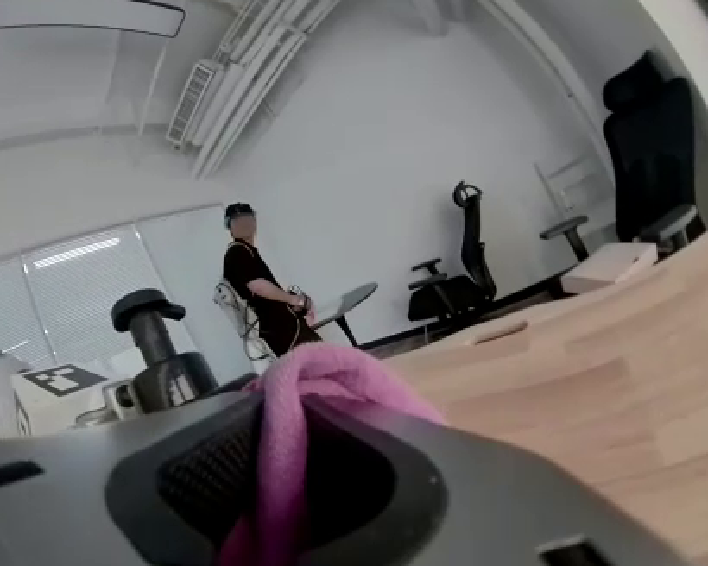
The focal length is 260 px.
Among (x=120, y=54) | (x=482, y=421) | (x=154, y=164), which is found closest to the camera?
(x=482, y=421)

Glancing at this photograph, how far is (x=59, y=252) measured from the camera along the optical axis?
1332 mm

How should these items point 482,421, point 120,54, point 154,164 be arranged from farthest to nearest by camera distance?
1. point 154,164
2. point 120,54
3. point 482,421

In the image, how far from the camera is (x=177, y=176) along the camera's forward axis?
2.376 meters

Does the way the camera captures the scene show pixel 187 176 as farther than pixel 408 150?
Yes

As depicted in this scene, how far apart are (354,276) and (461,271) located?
3.131 ft

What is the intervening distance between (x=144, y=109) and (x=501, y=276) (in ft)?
10.641

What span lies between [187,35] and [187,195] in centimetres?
165.1

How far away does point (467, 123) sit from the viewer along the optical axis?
1710 mm

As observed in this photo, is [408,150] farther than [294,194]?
No

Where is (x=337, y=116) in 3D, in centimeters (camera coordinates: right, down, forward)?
(-8.2, -146.4, 209.5)

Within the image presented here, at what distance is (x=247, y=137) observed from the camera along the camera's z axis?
2586mm

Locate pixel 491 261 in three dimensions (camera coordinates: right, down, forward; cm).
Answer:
(103.0, -15.3, 195.8)

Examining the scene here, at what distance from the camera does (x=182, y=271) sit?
219.3 centimetres

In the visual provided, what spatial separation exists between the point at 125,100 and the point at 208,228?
165.2 cm

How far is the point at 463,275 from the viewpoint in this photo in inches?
79.81

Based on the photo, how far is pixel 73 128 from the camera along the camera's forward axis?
139.7cm

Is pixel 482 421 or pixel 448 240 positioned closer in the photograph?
pixel 482 421

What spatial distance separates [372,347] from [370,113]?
7.013 ft

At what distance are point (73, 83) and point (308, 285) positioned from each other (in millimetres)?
3108

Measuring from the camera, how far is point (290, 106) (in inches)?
88.40

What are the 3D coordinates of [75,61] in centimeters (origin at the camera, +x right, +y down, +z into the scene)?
(-212.7, -188.0, 94.1)

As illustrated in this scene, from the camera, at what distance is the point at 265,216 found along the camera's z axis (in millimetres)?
2830
